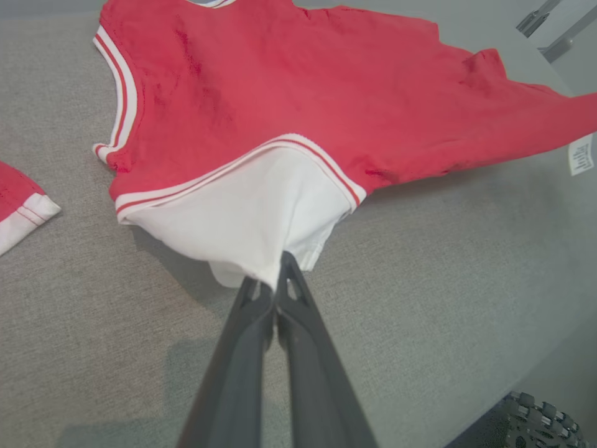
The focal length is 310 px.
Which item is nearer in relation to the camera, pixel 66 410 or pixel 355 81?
pixel 66 410

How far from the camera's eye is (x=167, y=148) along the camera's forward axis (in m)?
0.225

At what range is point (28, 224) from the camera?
0.184m

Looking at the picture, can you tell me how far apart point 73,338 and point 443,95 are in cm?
40.4

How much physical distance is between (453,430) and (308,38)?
0.393 meters

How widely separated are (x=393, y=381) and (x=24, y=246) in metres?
0.282

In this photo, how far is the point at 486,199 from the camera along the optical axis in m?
0.344

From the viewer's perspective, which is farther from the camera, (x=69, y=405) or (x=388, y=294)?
(x=388, y=294)

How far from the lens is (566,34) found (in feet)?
3.180

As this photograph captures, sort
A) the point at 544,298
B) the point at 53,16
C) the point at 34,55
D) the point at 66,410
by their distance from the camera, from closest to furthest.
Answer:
the point at 66,410 → the point at 34,55 → the point at 53,16 → the point at 544,298

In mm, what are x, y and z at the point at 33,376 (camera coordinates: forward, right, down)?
(166, -154, 89)

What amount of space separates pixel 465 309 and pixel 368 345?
0.365 ft

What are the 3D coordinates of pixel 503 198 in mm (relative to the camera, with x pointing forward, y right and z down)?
(357, 232, -29)

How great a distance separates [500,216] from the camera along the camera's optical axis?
1.134 feet

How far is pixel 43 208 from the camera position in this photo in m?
0.187

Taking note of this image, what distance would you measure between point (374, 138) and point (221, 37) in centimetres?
17.4

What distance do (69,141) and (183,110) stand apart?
0.290ft

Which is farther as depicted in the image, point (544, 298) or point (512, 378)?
point (544, 298)

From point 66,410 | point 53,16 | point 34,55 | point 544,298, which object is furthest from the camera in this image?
point 544,298

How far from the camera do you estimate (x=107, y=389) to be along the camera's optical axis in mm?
177

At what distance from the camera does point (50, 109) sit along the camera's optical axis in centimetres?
22.4

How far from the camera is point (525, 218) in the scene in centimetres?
36.4

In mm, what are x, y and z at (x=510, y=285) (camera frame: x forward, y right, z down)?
(325, 218, 63)
